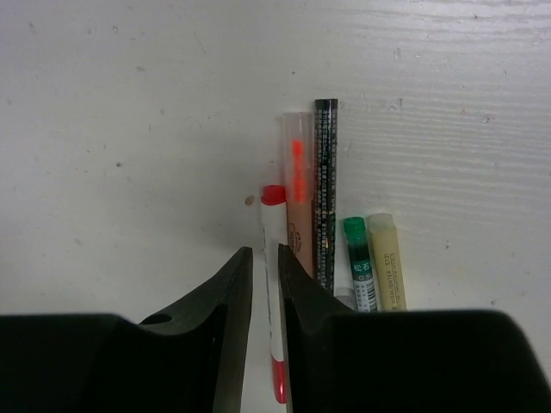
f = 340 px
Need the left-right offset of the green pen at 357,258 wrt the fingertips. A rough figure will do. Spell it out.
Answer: Right by four centimetres
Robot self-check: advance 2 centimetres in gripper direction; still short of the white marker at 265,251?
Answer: Nope
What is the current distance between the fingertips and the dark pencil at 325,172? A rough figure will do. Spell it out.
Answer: Four centimetres
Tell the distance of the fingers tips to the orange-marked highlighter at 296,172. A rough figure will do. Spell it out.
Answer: Four centimetres
